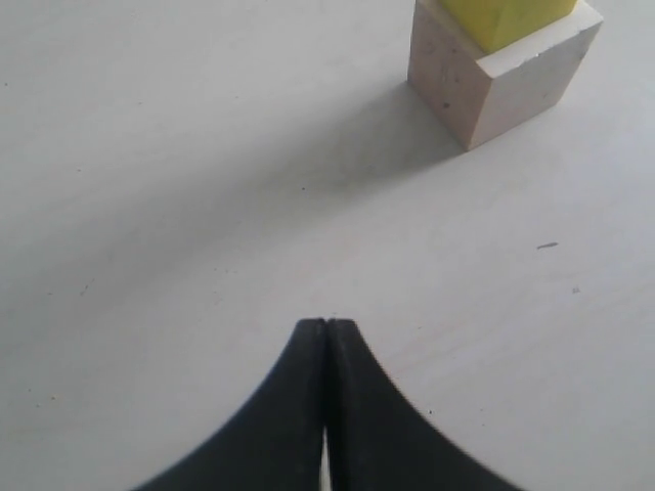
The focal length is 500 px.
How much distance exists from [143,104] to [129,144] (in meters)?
0.037

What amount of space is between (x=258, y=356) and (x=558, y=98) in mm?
274

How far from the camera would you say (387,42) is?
40.7 centimetres

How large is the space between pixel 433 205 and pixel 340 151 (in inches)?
3.09

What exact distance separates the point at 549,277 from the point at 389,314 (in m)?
0.103

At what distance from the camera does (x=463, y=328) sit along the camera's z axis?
0.312 meters

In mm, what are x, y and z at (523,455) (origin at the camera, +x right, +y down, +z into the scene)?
(110, 129, 283)

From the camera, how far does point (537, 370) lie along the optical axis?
299 mm

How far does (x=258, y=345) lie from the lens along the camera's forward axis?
31.9cm

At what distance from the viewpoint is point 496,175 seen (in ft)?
1.153

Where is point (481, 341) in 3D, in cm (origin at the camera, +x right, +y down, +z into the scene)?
(9.5, 7.2, 30.8)

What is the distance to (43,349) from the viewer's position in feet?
1.081

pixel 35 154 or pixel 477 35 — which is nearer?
pixel 477 35

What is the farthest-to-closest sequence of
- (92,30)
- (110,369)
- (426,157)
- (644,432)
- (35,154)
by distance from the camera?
(92,30)
(35,154)
(426,157)
(110,369)
(644,432)

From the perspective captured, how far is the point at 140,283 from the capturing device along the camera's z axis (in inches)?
13.46

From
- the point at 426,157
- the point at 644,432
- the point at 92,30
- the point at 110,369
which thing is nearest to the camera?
the point at 644,432

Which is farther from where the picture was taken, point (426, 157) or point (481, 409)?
point (426, 157)

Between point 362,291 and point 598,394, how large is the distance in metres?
0.147

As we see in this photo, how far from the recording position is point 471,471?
0.207ft

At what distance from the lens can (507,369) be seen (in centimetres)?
30.1

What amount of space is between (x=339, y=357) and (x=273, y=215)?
0.862ft

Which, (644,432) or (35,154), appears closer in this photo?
(644,432)

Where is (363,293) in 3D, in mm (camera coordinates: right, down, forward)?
(25, 46, 326)
